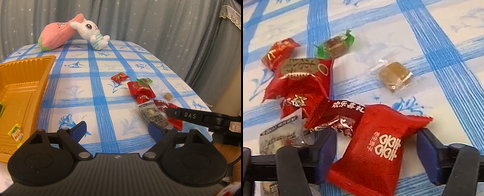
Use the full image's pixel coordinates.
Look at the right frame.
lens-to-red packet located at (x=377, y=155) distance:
138 millimeters
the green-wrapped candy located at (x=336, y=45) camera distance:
263 millimeters
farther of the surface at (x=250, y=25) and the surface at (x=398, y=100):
the surface at (x=250, y=25)
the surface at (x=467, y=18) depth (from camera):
254 millimeters
